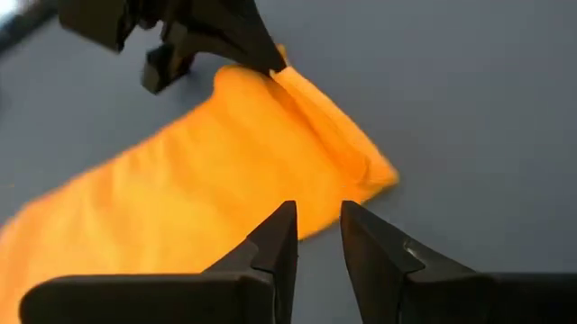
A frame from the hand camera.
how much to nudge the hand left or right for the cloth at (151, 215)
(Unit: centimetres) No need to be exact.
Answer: 13 centimetres left
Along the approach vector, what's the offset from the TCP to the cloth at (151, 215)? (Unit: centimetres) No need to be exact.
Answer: 11 centimetres
